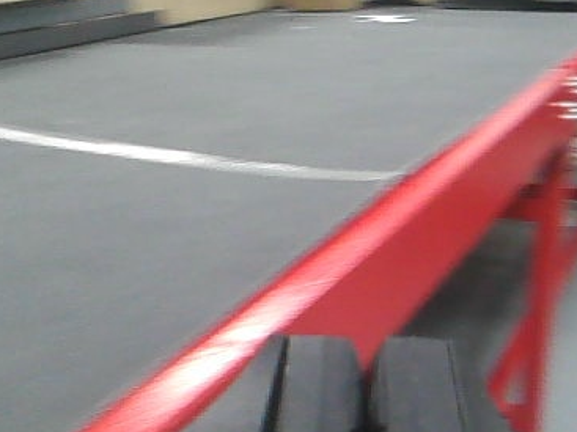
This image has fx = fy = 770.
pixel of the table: column 384, row 244
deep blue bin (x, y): not found
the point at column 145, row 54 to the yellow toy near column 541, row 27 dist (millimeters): yellow toy not visible
